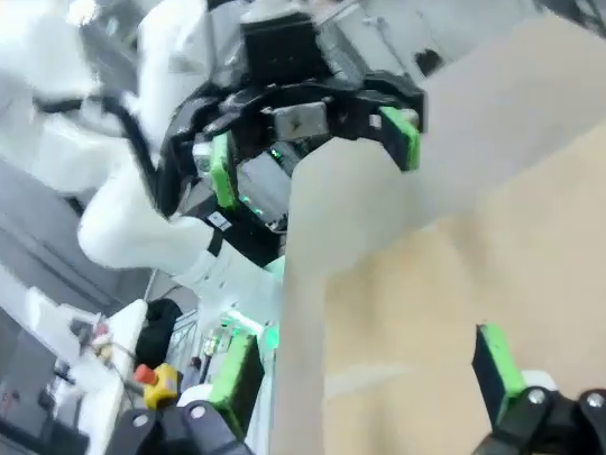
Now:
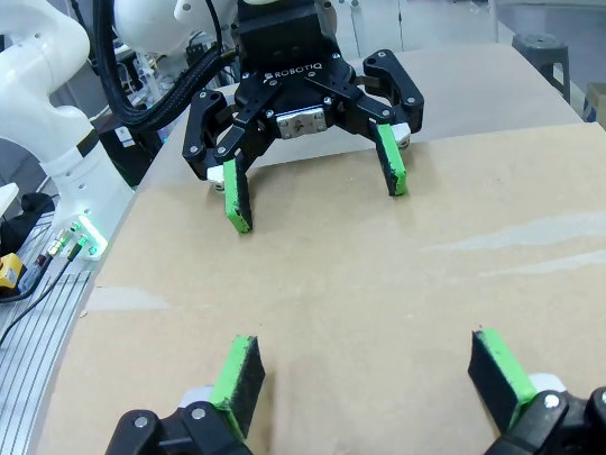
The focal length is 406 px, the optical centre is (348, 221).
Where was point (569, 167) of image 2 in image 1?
out of view
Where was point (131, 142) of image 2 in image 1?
[226, 223]
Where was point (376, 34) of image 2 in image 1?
[407, 40]
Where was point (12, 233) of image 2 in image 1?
[151, 344]
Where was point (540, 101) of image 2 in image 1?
[603, 59]
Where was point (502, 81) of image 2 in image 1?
[562, 52]
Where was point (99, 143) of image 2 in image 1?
[223, 240]
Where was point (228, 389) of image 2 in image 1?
on the gripper
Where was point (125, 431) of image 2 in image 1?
on the gripper
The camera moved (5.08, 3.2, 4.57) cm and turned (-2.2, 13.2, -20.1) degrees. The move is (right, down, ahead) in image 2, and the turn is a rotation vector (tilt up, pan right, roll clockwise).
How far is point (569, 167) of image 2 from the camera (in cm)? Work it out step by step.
Match in image 1: out of view, so can't triangulate
Depth by eye: about 23.2 cm
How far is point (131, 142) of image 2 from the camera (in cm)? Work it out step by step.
Match in image 1: (226, 223)
Lens distortion: too large to triangulate
Depth by eye: about 174.5 cm
